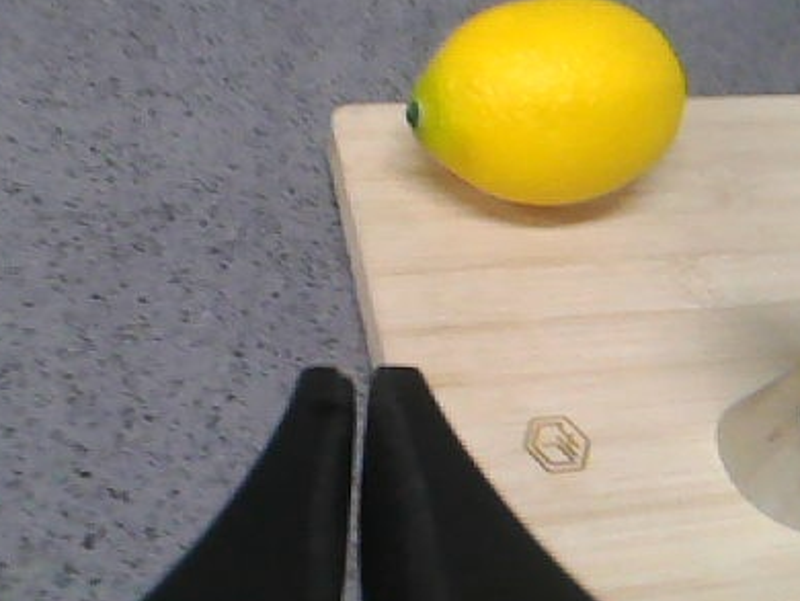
Of two statements, 'the lemon is left of the centre' and 'the lemon is right of the centre', which is false, the second or the first?
The first.
Say the lemon is blown rightward. Does it drift toward the middle or the edge of the image?
The edge.
